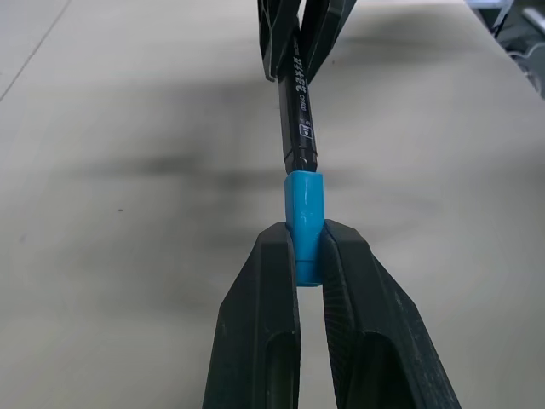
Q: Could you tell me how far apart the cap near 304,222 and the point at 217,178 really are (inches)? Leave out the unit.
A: 4
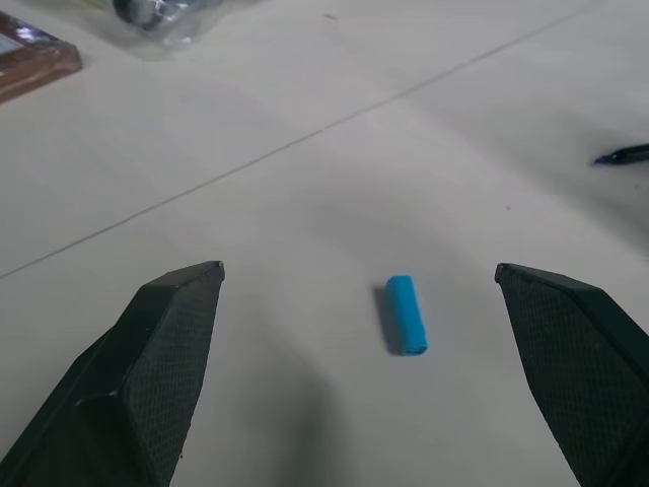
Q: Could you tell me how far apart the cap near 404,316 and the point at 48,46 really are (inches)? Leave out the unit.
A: 11
